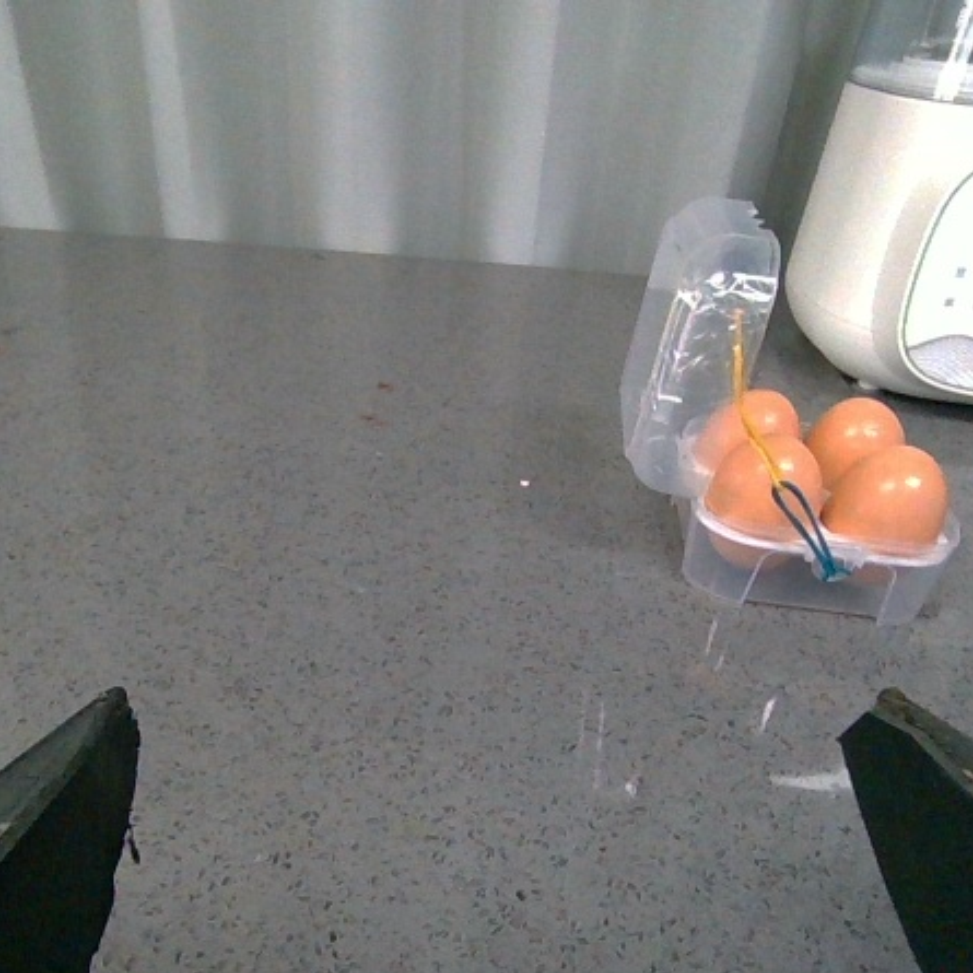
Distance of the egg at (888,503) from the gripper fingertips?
274 mm
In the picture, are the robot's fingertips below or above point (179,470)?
below
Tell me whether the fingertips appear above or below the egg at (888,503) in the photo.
below
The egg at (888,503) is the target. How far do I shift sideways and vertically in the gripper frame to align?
right 165 mm, then down 78 mm
